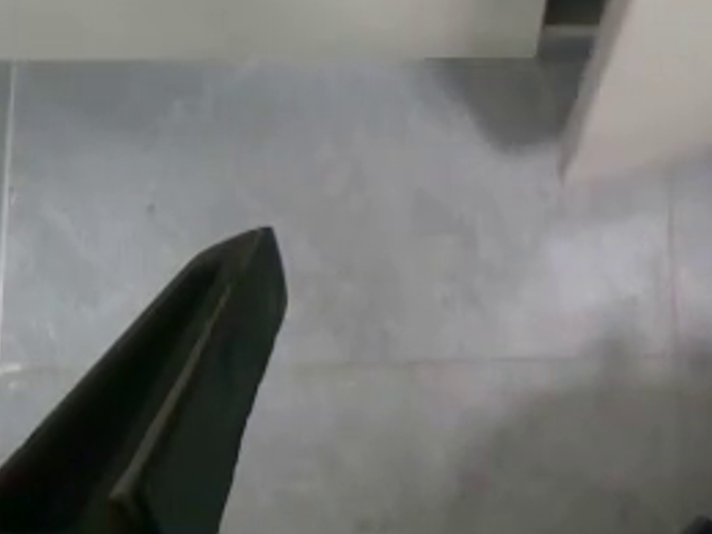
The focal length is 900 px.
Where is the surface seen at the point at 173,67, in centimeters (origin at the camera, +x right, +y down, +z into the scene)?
(-15.2, -17.5, 83.6)

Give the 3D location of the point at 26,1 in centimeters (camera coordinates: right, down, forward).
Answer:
(-20.0, -16.6, 61.9)

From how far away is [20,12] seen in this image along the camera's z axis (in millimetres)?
637

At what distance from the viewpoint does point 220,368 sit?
12.3 centimetres

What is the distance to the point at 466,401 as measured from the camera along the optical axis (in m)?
0.761

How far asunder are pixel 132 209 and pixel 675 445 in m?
0.508

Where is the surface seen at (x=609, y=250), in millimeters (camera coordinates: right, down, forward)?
(223, -16, 765)

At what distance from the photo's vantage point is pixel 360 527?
756 millimetres

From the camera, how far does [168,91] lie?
0.834 meters

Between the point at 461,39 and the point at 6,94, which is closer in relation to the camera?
the point at 461,39

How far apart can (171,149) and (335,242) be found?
163 mm

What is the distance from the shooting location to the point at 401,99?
0.809m

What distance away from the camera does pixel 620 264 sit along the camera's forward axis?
762mm

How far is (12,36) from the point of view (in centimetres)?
67.7

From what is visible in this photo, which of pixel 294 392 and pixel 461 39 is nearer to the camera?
pixel 461 39

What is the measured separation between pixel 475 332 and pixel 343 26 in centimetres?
28.2

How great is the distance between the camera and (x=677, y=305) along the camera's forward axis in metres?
0.748

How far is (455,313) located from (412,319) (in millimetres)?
38

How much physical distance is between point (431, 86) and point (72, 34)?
0.292m

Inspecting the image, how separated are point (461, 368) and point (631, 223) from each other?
0.198 metres
